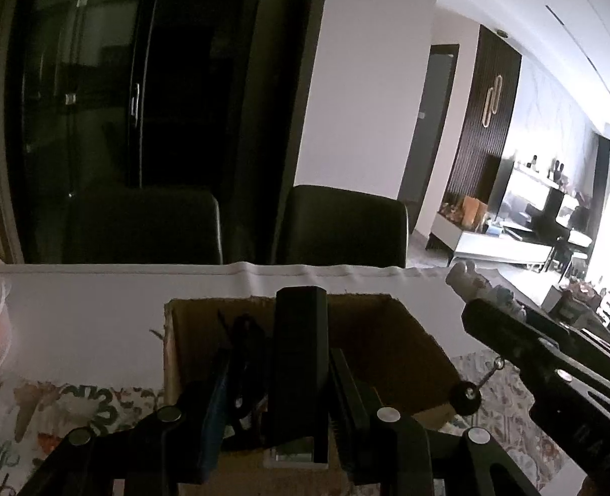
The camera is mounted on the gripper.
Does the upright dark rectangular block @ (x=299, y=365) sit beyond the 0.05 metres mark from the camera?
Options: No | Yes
Yes
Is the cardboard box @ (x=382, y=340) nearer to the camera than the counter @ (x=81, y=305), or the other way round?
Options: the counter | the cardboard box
the cardboard box
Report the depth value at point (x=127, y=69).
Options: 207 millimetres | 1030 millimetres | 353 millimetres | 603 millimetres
1030 millimetres
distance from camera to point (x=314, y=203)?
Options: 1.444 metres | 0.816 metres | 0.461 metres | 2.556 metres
0.816 metres
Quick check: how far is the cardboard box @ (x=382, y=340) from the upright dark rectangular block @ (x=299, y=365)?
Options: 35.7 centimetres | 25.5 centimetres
25.5 centimetres
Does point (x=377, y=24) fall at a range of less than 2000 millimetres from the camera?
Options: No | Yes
Yes
